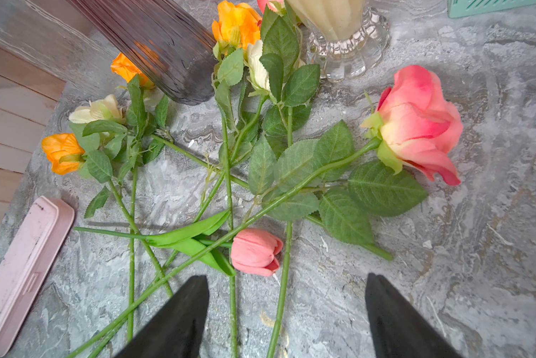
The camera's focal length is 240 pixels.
In a straight line, how far is the pink rose at x=421, y=125 from the fingertips in mm? Answer: about 132mm
In a straight line, how far is the pink tulip at x=256, y=247 from the fingertips in mm? Answer: about 121mm
